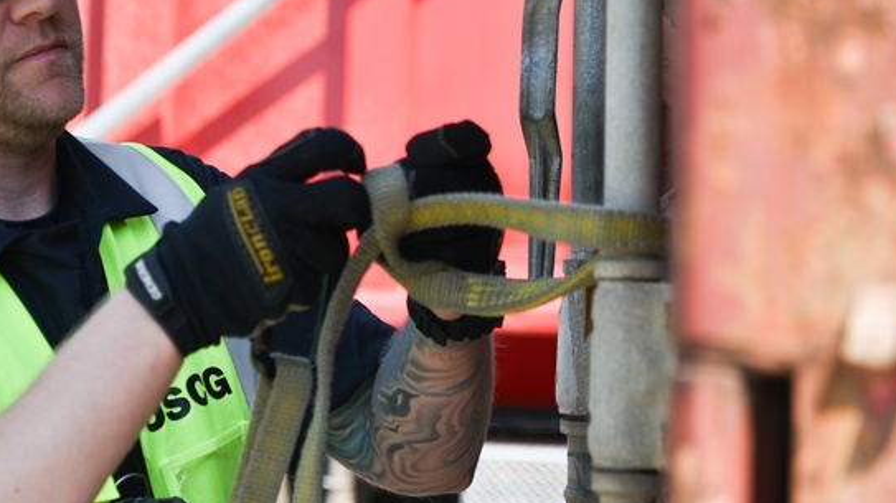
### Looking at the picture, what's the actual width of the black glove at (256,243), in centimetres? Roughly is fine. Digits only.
11

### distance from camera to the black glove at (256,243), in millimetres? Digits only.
1682

